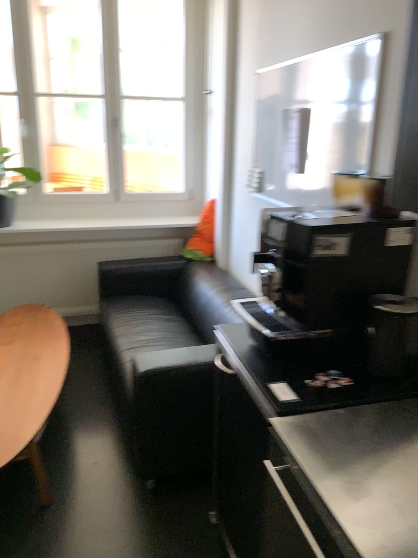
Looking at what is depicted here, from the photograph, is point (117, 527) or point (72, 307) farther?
point (72, 307)

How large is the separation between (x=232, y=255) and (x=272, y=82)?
1.25m

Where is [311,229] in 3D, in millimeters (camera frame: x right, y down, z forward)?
(298, -127, 1341)

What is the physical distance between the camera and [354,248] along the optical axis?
136 cm

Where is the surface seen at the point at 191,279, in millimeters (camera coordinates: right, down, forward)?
(-113, 42, 3172)

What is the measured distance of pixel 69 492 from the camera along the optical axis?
2.11 m

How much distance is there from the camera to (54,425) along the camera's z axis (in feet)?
8.47

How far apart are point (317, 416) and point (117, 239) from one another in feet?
9.35

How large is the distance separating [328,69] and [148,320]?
177 cm

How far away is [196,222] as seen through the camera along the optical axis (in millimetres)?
3875

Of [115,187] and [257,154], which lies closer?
[257,154]

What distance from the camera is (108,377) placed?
10.3ft

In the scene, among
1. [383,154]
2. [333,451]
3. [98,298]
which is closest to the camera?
[333,451]

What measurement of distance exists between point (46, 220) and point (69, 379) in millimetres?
1314

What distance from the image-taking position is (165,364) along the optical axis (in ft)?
6.50

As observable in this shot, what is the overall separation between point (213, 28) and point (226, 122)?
85 cm

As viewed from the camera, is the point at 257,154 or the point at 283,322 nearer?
the point at 283,322

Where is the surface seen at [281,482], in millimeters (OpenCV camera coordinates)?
(169, 484, 1080)

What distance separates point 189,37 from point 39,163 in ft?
4.97

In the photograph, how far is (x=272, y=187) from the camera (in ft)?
8.74

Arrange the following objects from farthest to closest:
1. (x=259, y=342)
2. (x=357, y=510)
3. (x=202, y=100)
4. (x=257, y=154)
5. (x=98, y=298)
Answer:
(x=202, y=100) > (x=98, y=298) > (x=257, y=154) > (x=259, y=342) > (x=357, y=510)

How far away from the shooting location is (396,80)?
1.31m

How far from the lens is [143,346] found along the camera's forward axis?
8.32 feet
